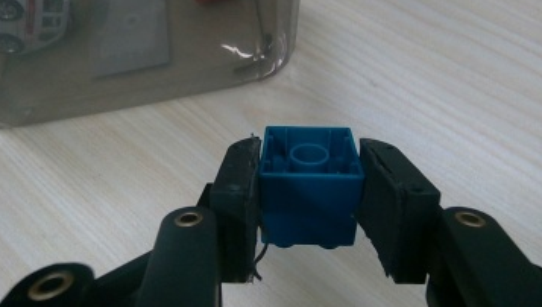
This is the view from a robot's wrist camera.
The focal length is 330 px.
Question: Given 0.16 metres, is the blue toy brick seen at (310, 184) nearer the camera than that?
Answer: Yep

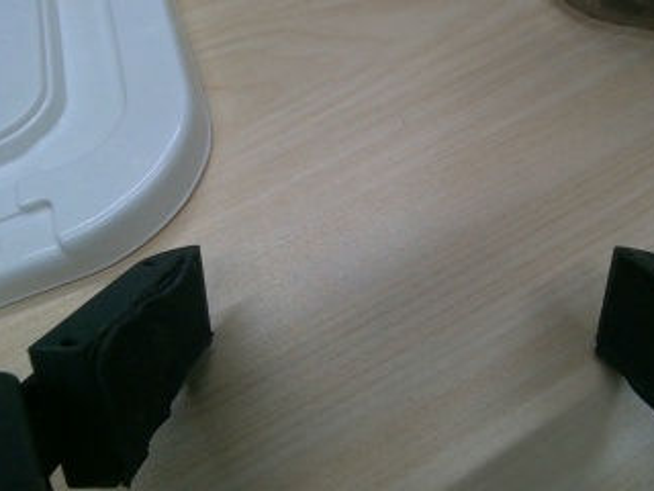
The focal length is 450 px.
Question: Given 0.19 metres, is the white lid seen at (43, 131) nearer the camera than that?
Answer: Yep

